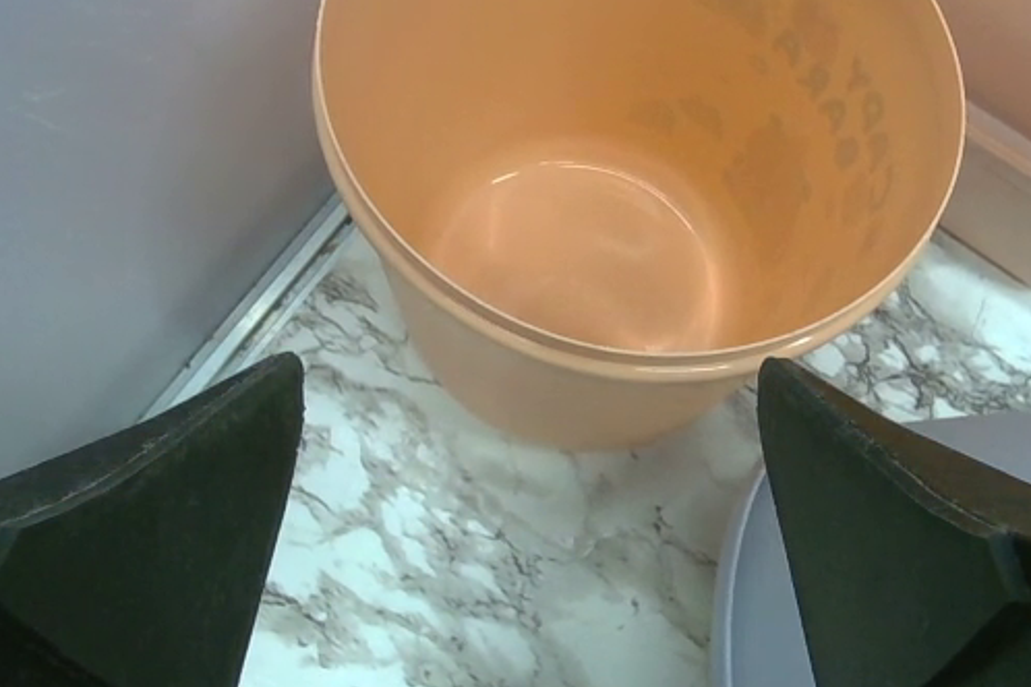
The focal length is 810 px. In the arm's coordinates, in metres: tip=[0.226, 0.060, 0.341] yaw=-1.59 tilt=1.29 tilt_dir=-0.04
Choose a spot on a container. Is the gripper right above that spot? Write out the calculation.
Container: at (638, 92)
Spot straight below the gripper: (496, 545)
Offset right in the picture ~ 0.073 m
Offset up in the picture ~ 0.247 m
Picture right, in the arm's axes = (cos(yaw), sin(yaw)) = (cos(-1.59), sin(-1.59)) = (-0.019, -1.000)
Picture up, in the arm's axes = (-sin(yaw), cos(yaw)) = (1.000, -0.019)
Move = offset right * picture right + offset up * picture up = 0.073 * (-0.019, -1.000) + 0.247 * (1.000, -0.019) = (0.246, -0.078) m
New position = tip + move = (0.226, 0.060) + (0.246, -0.078) = (0.472, -0.018) m
Length of the move = sqrt(0.246**2 + (-0.078)**2) = 0.258 m
Lined up (within 0.02 m)? 0.258 >= 0.02, so no
